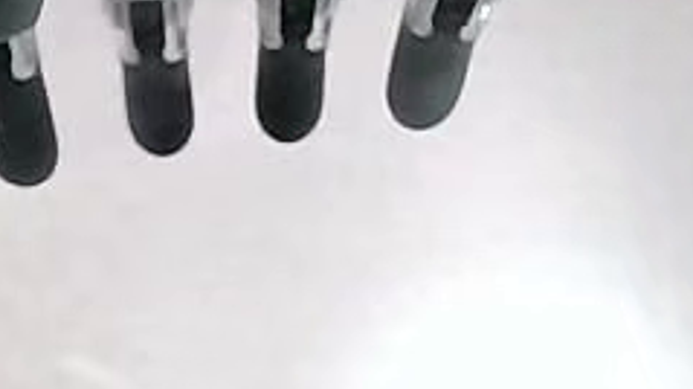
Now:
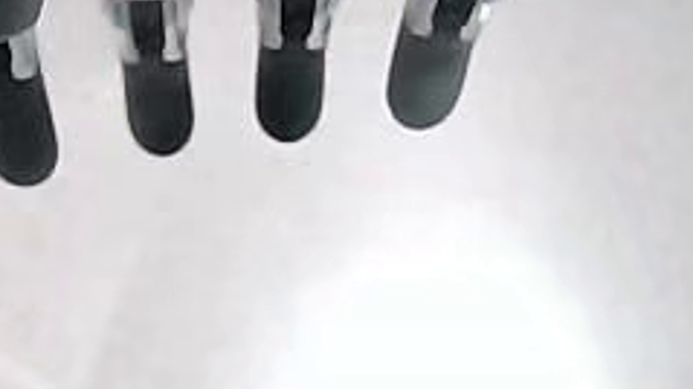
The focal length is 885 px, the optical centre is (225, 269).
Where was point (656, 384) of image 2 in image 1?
out of view
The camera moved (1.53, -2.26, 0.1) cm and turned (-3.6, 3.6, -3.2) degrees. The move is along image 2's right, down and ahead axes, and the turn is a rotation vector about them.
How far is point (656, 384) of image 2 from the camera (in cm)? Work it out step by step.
Match in image 1: out of view, so can't triangulate
Depth by eye: about 49.1 cm
